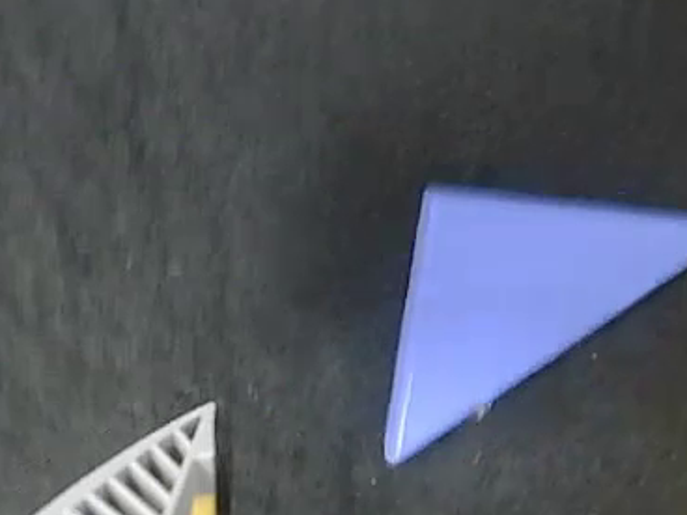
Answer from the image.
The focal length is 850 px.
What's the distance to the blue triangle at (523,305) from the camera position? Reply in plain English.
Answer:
Depth: 13.4 cm.
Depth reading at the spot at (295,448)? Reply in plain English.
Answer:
About 14.9 cm from the camera.
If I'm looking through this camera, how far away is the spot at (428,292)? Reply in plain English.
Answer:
Around 13.3 cm.
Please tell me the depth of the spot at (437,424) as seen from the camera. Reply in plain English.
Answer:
Its depth is about 13.7 cm.
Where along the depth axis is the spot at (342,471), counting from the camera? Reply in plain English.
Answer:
Around 15.0 cm.
